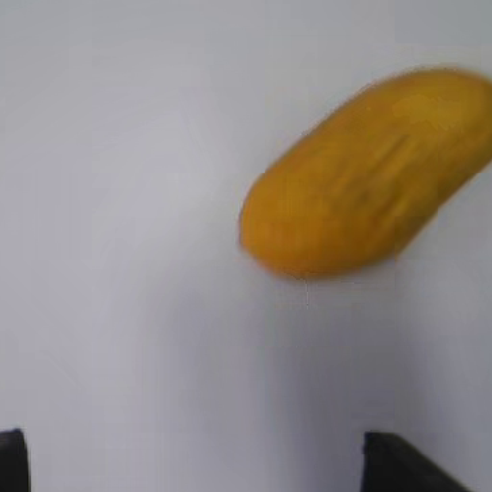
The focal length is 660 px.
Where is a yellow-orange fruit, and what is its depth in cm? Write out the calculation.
Pixel: (380, 170)
Opposite edges: (327, 117), (425, 224)
Size in the image = √((425 - 327)² + (224 - 117)²) = 145 px
Actual size ≈ 5.3 cm
Distance = focal length × actual size / size in the image = 660 × 5.3 / 145 = 24.1 cm
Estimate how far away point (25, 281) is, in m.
0.311
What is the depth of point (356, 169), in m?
0.233
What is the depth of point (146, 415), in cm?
31.5
